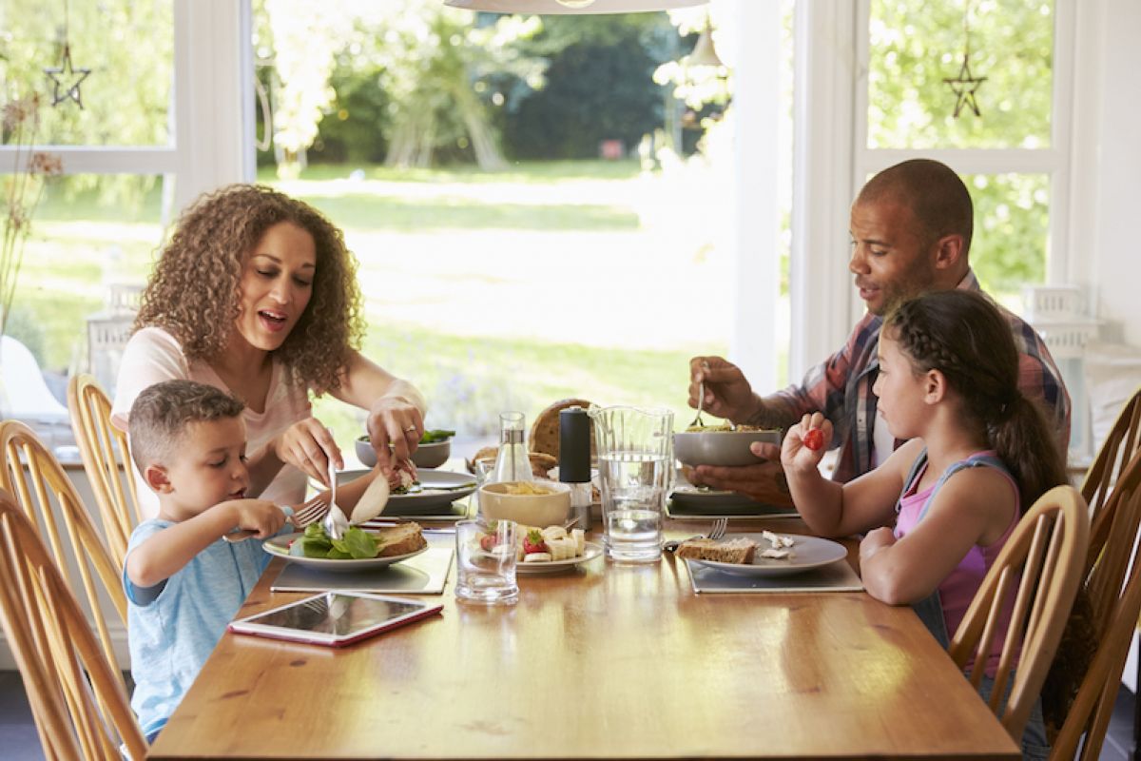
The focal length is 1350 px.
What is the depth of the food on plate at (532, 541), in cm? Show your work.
Edge pixels: (479, 542), (585, 544)
Actual size ≈ 13.8 cm
Apparent size = √((585 - 479)² + (544 - 542)²) = 106 px
Depth = focal length × actual size / apparent size = 1350 × 13.8 / 106 = 175.8 cm
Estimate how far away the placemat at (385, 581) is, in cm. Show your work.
Edge pixels: (280, 570), (450, 570)
Actual size ≈ 21.3 cm
Apparent size = 450 - 280 = 170 px
Depth = focal length × actual size / apparent size = 1350 × 21.3 / 170 = 169.1 cm
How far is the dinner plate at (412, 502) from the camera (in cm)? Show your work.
Edge pixels: (338, 484), (477, 484)
Actual size ≈ 22.2 cm
Apparent size = 477 - 338 = 139 px
Depth = focal length × actual size / apparent size = 1350 × 22.2 / 139 = 215.6 cm
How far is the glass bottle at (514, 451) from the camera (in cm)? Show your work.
Edge pixels: (508, 411), (511, 482)
Actual size ≈ 10.1 cm
Apparent size = √((511 - 508)² + (482 - 411)²) = 71 px
Depth = focal length × actual size / apparent size = 1350 × 10.1 / 71 = 192.0 cm
